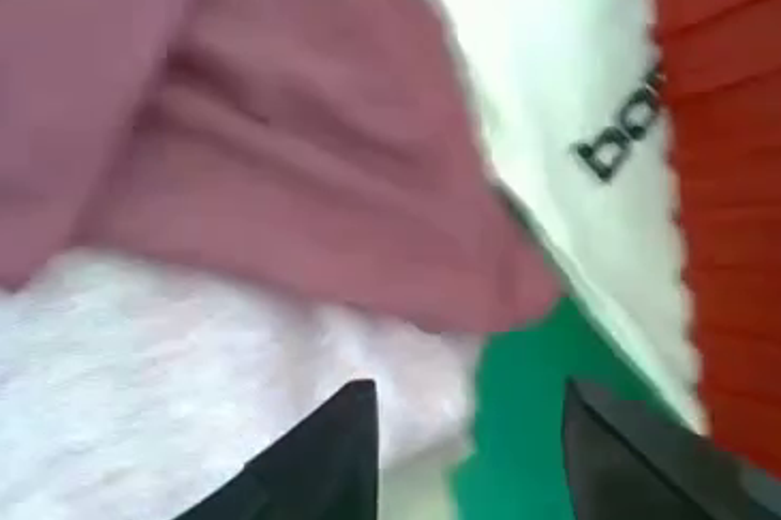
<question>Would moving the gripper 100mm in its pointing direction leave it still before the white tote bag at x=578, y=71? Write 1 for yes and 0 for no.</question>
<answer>1</answer>
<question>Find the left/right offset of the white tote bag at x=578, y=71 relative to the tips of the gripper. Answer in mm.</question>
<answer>75 to the right</answer>
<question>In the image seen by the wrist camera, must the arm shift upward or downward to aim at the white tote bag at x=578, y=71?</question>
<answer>up</answer>
